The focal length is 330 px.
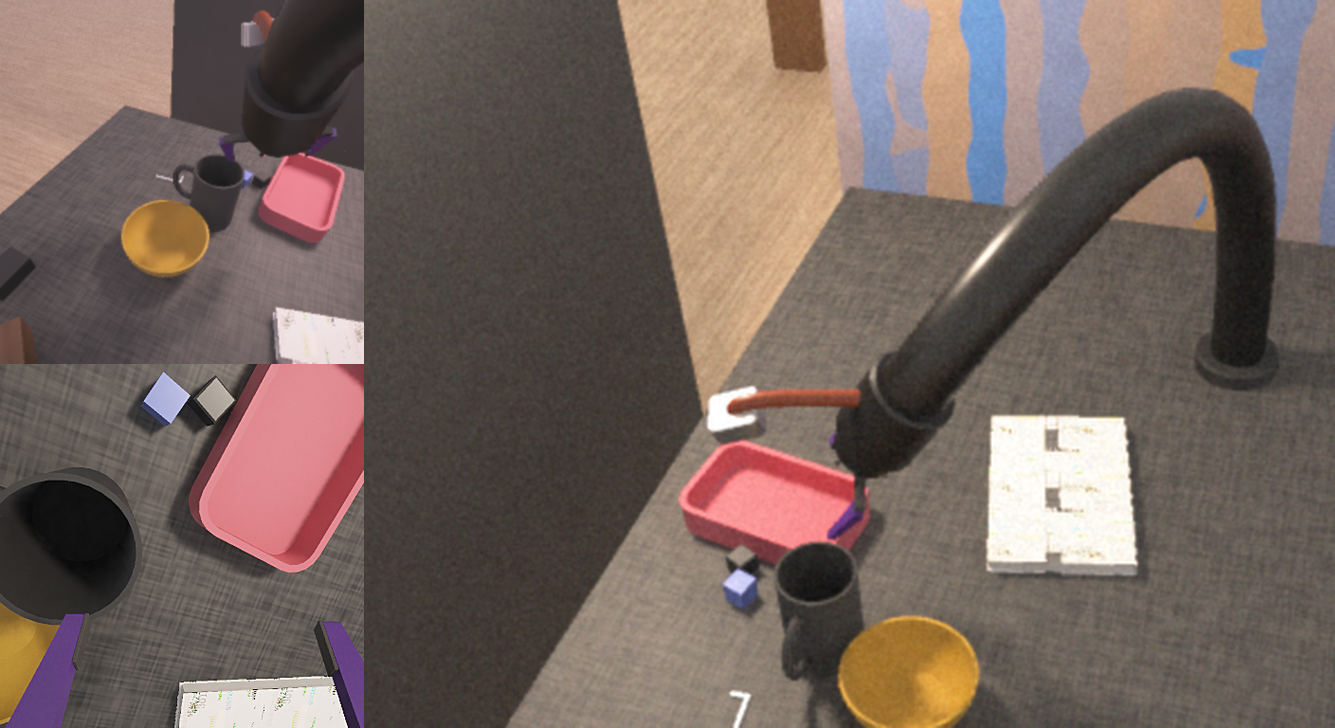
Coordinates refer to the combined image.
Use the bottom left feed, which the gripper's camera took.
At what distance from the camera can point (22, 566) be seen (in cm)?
18.8

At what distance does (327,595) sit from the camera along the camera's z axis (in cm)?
31.1

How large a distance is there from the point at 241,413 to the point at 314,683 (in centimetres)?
26.2

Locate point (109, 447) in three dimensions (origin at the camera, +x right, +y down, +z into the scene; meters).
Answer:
(-0.053, -0.071, 0.239)

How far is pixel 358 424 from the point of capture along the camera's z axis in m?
0.271

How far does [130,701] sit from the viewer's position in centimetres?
29.6

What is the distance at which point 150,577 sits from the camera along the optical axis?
271 mm

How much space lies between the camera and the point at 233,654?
1.005 feet

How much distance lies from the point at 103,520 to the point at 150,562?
0.168ft

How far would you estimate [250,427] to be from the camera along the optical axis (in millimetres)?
253

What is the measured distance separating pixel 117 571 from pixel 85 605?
3.2 centimetres

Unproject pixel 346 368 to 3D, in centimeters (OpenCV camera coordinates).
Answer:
(12.8, -13.9, 25.7)

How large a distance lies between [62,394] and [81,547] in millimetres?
107

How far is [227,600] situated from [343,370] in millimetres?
207

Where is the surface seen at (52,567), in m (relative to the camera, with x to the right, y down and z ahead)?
(-0.087, 0.014, 0.222)

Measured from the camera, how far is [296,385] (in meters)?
0.252

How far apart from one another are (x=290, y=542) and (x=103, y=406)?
185 mm

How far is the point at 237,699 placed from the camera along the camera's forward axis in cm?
30.0
